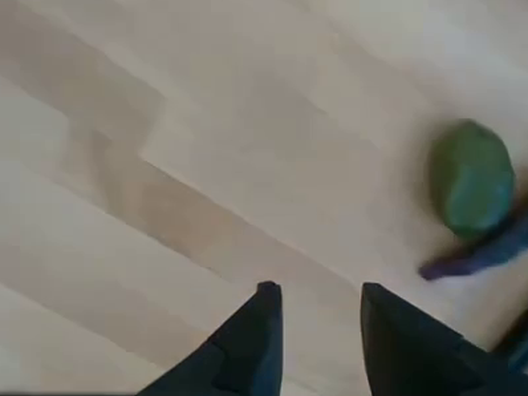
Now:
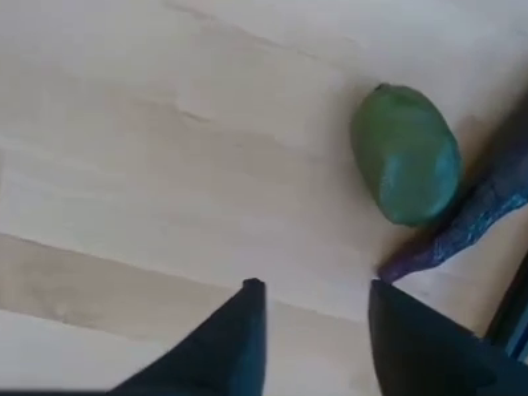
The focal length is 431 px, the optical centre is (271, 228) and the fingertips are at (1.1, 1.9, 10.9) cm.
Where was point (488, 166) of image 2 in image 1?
out of view
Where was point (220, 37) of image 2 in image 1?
[354, 56]
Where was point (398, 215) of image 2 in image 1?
[456, 220]
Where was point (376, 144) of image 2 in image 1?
[454, 162]
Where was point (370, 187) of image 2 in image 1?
[434, 196]
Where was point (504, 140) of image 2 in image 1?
out of view
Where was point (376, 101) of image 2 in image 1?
[459, 134]
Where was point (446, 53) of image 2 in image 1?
[521, 112]
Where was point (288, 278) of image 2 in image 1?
[347, 256]
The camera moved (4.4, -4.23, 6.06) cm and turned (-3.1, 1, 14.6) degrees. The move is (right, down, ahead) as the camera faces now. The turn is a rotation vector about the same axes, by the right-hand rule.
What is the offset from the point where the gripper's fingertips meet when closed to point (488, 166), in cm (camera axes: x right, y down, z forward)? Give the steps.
Match in image 1: out of view, so can't triangulate
Depth ≈ 23.9 cm
Right of the camera ≈ 12.2 cm
Down from the camera ≈ -3.4 cm
From the fingertips = (right, down, depth) - fingertips = (12.2, -3.4, 23.9) - (1.1, 1.9, 10.9) = (11.1, -5.3, 13.0) cm
Would the fingertips close on that exact spot? no
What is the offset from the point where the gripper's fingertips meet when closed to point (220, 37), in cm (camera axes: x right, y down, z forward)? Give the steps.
Match in image 1: (354, 56)
Lens distortion: small
Corrected for the turn = (354, 56) rotated by (3.1, -1, -14.6) degrees = (298, 14)
Disparity in x = 298 - 220 = 78 px
Pixels from centre = 298 - 271 = 27 px
Depth = (focal length · move right - pixels from centre · move ahead) / disparity = (431 · 4.4 - 27 · 6.06) / 78 = (1896.4 - 163.62) / 78 = 1732.78 / 78 = 22.2 cm
Right of the camera = (x - centre x) · depth / focal length = (220 - 271) · 22.2 / 431 = -2.6 cm
Down from the camera = (y - centre y) · depth / focal length = (37 - 228) · 22.2 / 431 = -9.8 cm
From the fingertips = (right, down, depth) - fingertips = (-2.6, -9.8, 22.2) - (1.1, 1.9, 10.9) = (-3.7, -11.7, 11.3) cm
Would the fingertips close on that exact spot? no
